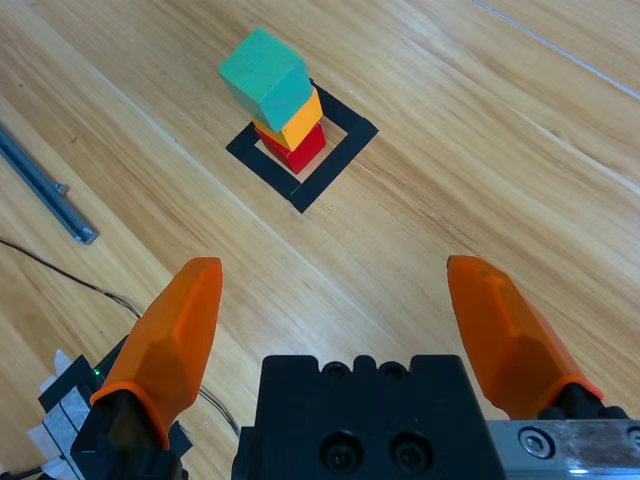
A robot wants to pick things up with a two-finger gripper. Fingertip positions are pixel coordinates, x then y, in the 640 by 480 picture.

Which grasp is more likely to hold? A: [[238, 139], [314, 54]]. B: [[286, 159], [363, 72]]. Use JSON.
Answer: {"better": "A", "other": "misses"}

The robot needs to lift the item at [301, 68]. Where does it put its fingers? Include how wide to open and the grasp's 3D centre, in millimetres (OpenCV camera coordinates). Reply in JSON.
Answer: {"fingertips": [[234, 141], [313, 49]], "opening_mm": 86, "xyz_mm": [-32, -107, 272]}

